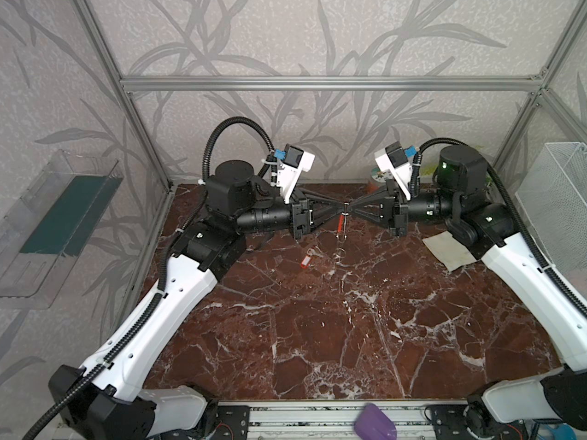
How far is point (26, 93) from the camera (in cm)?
68.1
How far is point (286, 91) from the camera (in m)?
1.02
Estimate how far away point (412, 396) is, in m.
0.79
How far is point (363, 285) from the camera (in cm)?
98.0
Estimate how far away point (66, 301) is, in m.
0.79
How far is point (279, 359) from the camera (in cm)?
84.6
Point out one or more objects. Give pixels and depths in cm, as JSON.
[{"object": "key with red tag", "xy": [310, 253], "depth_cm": 105.0}, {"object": "purple pink toy shovel", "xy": [373, 427], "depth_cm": 73.6}]
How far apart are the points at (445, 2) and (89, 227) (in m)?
0.97
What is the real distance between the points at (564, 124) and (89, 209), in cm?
115.3
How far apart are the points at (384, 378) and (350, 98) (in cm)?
78.2
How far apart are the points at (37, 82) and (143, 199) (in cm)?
48.6
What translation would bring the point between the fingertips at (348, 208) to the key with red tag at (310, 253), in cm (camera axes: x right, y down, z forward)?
-7.1, 13.3, 43.8
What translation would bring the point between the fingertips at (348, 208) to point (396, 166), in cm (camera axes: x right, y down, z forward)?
7.2, -6.9, -6.1
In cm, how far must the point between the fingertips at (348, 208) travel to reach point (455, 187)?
18.2
